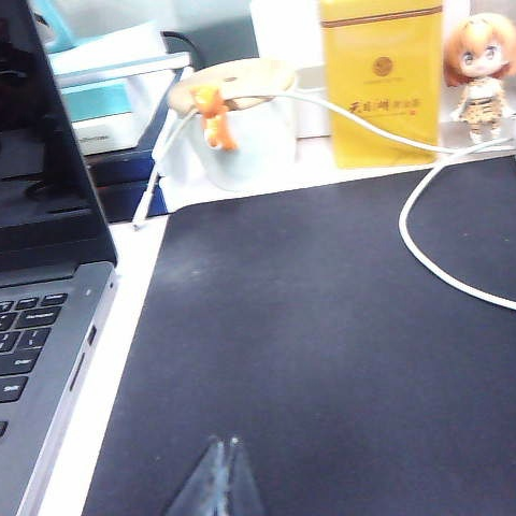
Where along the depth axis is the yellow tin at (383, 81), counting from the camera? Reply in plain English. Measured from the camera, the yellow tin at (383, 81) is 14.4 inches away.
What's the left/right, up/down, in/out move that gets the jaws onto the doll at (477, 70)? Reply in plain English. To land the fingertips on the doll at (477, 70), translate the gripper 6.0 inches to the right, 0.4 inches up and 12.7 inches forward.
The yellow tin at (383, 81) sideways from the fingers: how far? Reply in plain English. Laterally, the yellow tin at (383, 81) lies away from the gripper tips by 3.3 inches to the right.
